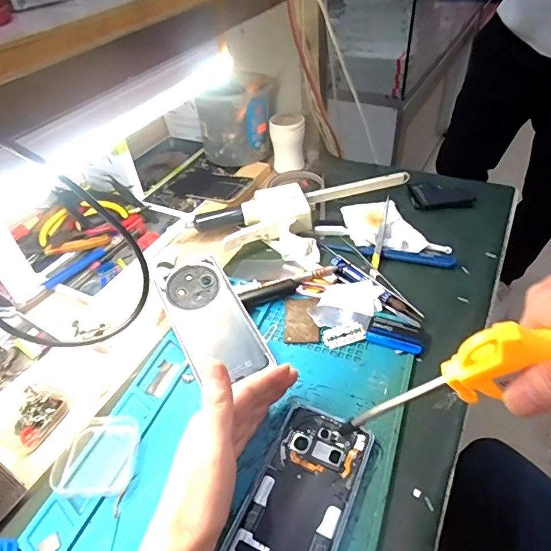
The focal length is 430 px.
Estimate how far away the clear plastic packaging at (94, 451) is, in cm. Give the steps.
Edge pixels: (54, 462), (136, 462)
Actual span ≈ 7.0 cm
Apparent span = 136 - 54 = 82 px
Distance = focal length * actual span / apparent span = 430 * 7.0 / 82 = 36.7 cm
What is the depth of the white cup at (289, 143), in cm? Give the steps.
Edge pixels: (286, 113), (288, 172)
Actual span ≈ 9.3 cm
Apparent span = sqrt((288 - 286)^2 + (172 - 113)^2) = 59 px
Distance = focal length * actual span / apparent span = 430 * 9.3 / 59 = 67.8 cm
